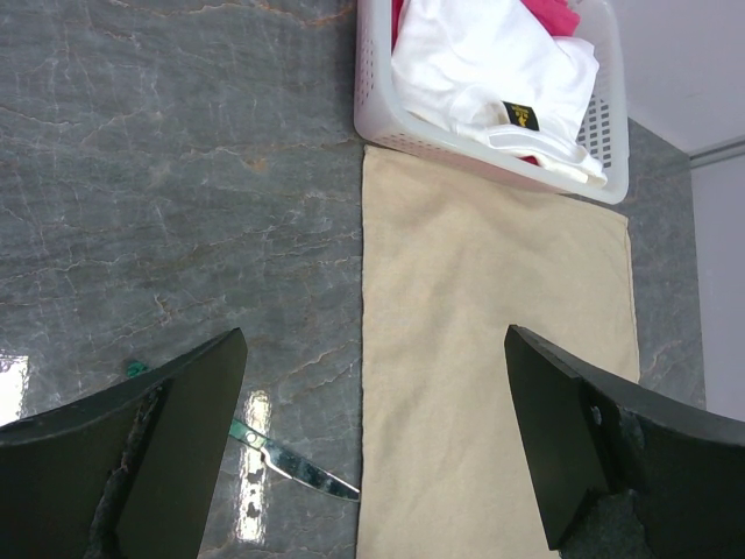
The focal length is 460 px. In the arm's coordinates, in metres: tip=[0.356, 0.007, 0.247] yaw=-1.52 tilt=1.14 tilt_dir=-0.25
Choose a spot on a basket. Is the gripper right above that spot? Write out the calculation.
Basket: at (373, 117)
Going straight down, the gripper lands at: (209, 353)
Error right in the picture: about 0.110 m
Error up in the picture: about 0.199 m
Picture right, in the arm's axes = (cos(yaw), sin(yaw)) = (cos(-1.52), sin(-1.52)) = (0.051, -0.999)
Picture up, in the arm's axes = (-sin(yaw), cos(yaw)) = (0.999, 0.051)
Move = error right * picture right + error up * picture up = 0.110 * (0.051, -0.999) + 0.199 * (0.999, 0.051) = (0.204, -0.100) m
New position = tip + move = (0.356, 0.007) + (0.204, -0.100) = (0.560, -0.093) m
Distance to move = sqrt(0.204^2 + (-0.100)^2) = 0.227 m
Lined up (within 0.02 m)? 0.227 >= 0.02, so no
